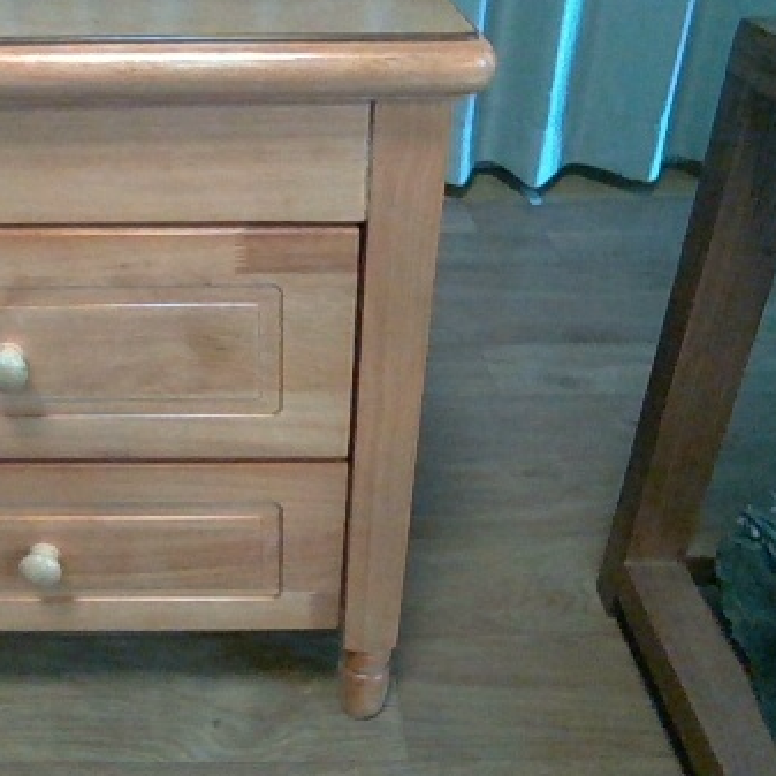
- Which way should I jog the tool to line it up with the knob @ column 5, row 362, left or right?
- Looks like left.
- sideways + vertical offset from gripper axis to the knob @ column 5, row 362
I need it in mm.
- You'd move 138 mm left and 184 mm down.
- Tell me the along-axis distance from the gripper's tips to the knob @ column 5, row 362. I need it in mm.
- It's 324 mm.
